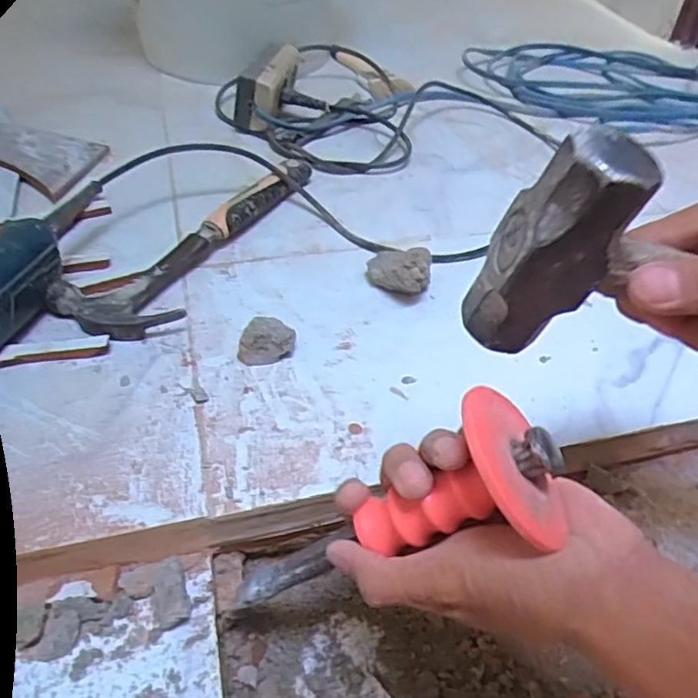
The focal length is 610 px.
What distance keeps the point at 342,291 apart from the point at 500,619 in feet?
1.041

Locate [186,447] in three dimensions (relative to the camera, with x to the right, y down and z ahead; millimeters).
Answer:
(-108, 66, 408)

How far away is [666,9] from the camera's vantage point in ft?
3.450

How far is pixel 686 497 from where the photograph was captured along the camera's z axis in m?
0.446

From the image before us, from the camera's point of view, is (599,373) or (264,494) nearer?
(264,494)

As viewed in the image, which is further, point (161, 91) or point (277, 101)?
point (161, 91)

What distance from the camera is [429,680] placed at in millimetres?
387

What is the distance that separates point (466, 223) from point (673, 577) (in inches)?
16.32

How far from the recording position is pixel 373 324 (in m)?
0.503

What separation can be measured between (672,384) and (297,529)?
0.305 metres

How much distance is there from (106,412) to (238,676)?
192 millimetres

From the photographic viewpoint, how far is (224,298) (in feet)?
1.691

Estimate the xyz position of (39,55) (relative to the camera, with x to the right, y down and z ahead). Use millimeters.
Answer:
(-374, -354, 742)

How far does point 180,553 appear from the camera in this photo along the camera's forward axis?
0.385 meters

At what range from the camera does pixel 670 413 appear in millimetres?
455

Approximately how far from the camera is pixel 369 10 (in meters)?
1.031

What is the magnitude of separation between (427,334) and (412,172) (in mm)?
255

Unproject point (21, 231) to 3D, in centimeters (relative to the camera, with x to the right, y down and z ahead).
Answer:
(-24.7, -8.8, 46.4)

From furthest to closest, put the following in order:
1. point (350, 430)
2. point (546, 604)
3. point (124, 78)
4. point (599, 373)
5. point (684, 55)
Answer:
point (684, 55), point (124, 78), point (599, 373), point (350, 430), point (546, 604)

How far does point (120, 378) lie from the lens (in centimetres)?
44.6

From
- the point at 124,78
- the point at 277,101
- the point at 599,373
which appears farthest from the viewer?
the point at 124,78

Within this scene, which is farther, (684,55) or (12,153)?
(684,55)

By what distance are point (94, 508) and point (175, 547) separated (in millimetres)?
54
